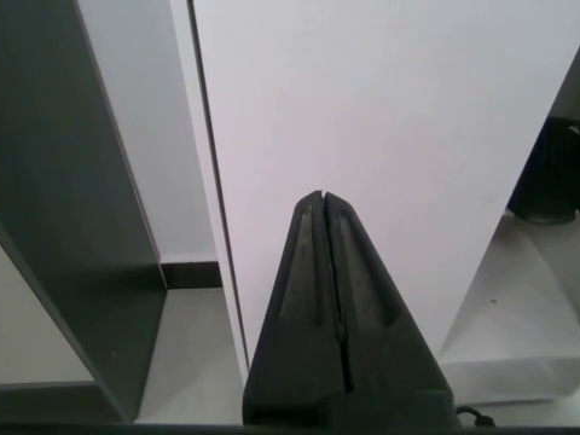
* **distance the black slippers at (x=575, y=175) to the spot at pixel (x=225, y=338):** 56.5 centimetres.
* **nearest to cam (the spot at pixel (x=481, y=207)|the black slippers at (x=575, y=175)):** The spot at pixel (x=481, y=207).
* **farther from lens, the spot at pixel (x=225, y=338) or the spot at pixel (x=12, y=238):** The spot at pixel (x=225, y=338).
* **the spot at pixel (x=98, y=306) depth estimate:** 48.6 centimetres.
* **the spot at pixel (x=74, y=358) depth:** 45.4 centimetres.
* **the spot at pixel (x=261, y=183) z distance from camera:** 30.7 centimetres.
